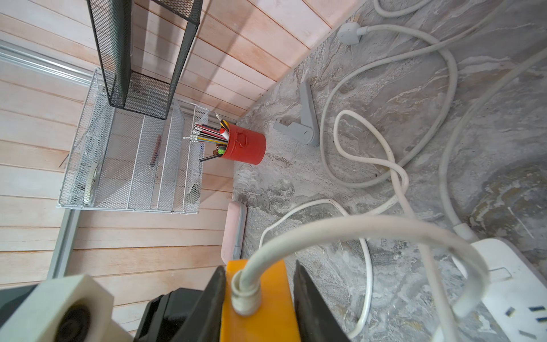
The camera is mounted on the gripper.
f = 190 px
**Find the distance between the red pencil cup at (246, 148) and the camera.
A: 51.8 centimetres
B: 35.4 centimetres
C: 24.2 centimetres**
A

**width of the red pencil cup at (246, 148)?
A: 19.4 centimetres
B: 10.9 centimetres
C: 34.6 centimetres**
B

